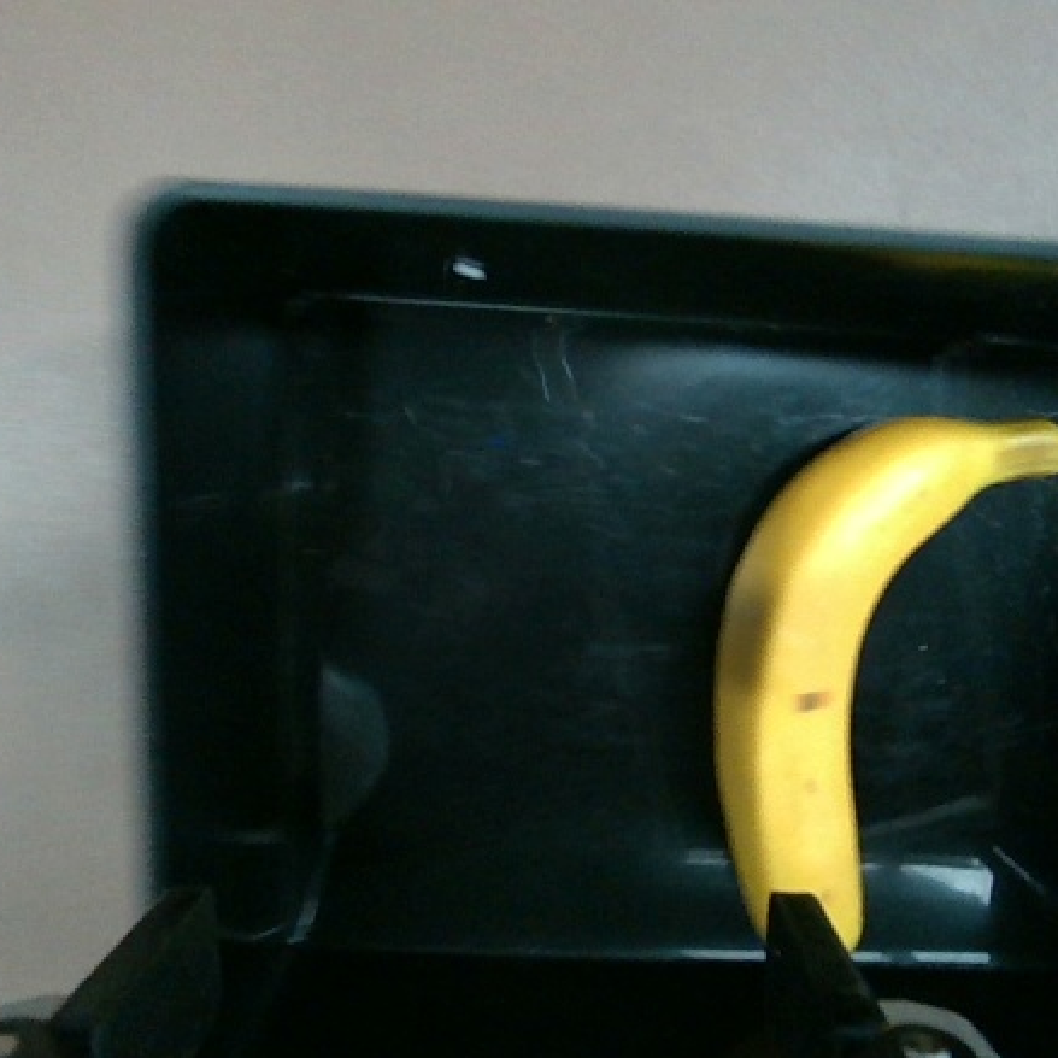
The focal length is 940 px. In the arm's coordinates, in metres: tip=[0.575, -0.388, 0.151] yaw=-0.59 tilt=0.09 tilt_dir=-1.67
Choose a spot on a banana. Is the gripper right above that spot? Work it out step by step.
Banana: at (818, 565)
Where the gripper would land: (500, 700)
Gap right in the image ≈ 0.093 m
Gap up in the image ≈ 0.049 m
Image right, in the arm's axes = (cos(yaw), sin(yaw)) = (cos(-0.59), sin(-0.59)) = (0.831, -0.556)
Image up, in the arm's axes = (-sin(yaw), cos(yaw)) = (0.556, 0.831)
Move = gap right × image right + gap up × image up = 0.093 × (0.831, -0.556) + 0.049 × (0.556, 0.831) = (0.105, -0.011) m
New position = tip + move = (0.575, -0.388) + (0.105, -0.011) = (0.680, -0.399) m
Distance to move = √(0.105² + (-0.011)²) = 0.106 m
Lined up (within 0.02 m)? 0.106 ≥ 0.02, so no
